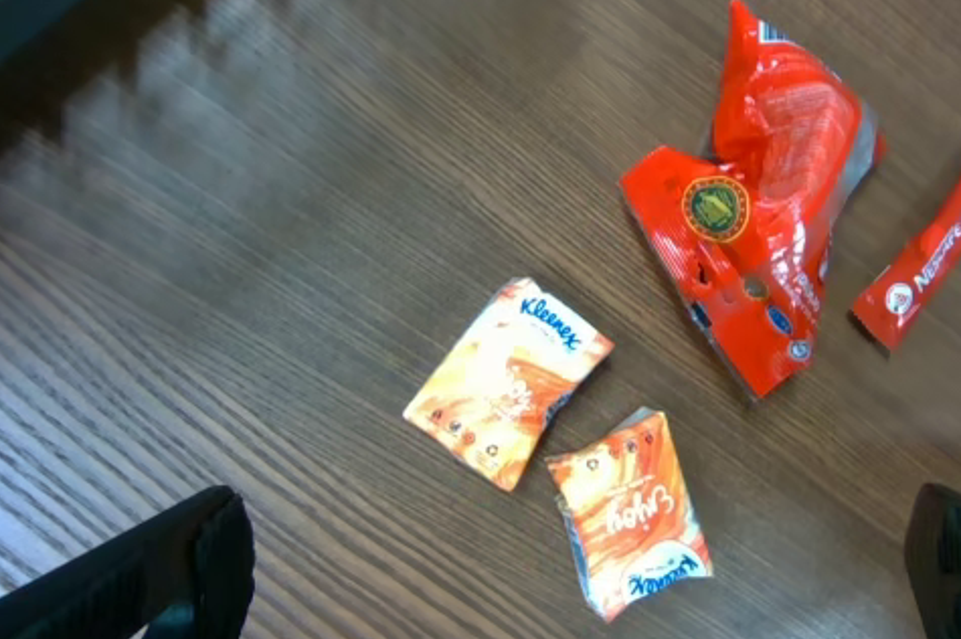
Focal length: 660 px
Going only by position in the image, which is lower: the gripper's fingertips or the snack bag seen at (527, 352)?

The gripper's fingertips

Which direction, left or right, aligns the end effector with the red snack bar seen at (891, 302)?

Right

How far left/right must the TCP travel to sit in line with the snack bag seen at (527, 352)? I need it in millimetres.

Left: 20 millimetres

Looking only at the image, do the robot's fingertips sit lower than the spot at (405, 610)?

No

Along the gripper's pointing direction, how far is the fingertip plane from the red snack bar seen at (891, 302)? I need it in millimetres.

217 millimetres

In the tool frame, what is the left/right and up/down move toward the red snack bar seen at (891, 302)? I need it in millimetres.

Right: 154 millimetres; down: 75 millimetres

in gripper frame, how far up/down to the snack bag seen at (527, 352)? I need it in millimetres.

Down: 62 millimetres

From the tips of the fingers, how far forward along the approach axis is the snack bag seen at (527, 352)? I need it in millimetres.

149 millimetres

